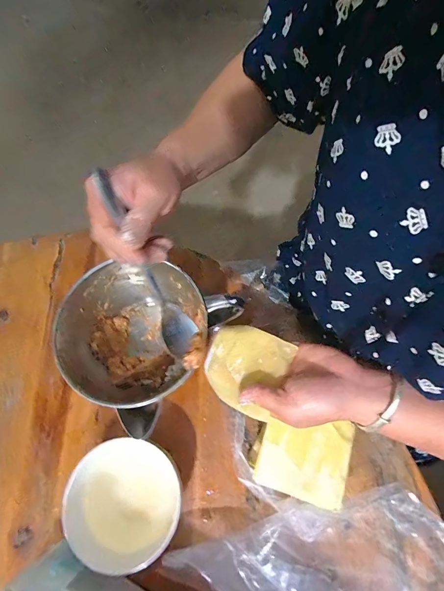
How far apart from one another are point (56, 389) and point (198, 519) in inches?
9.23

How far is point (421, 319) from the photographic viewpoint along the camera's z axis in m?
0.198

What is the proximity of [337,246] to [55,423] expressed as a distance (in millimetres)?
393

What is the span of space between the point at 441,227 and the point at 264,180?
1.229 m

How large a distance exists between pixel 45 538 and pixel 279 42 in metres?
0.568

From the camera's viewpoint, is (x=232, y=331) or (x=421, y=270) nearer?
(x=421, y=270)

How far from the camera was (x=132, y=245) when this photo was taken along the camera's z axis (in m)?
0.225

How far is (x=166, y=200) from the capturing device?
0.245 meters

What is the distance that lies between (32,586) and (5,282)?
0.357 meters

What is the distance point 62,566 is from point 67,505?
4.9 centimetres

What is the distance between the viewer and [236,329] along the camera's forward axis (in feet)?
1.050

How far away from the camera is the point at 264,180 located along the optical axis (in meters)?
1.314

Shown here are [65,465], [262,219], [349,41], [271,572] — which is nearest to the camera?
[349,41]

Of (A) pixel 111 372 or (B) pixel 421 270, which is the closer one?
(B) pixel 421 270

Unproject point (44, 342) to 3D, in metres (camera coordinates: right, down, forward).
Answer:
(-0.250, 0.066, 0.423)

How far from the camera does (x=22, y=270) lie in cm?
44.8

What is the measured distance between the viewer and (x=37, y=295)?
444 millimetres

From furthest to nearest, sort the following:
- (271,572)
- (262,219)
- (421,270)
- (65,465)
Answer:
(262,219), (65,465), (271,572), (421,270)

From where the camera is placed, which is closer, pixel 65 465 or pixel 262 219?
pixel 65 465

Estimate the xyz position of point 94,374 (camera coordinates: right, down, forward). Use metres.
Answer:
(-0.157, 0.097, 0.372)

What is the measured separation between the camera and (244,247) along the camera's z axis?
1134 mm

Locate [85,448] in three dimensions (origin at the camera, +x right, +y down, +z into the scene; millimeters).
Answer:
(-167, 188, 368)

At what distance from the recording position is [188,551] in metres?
0.312
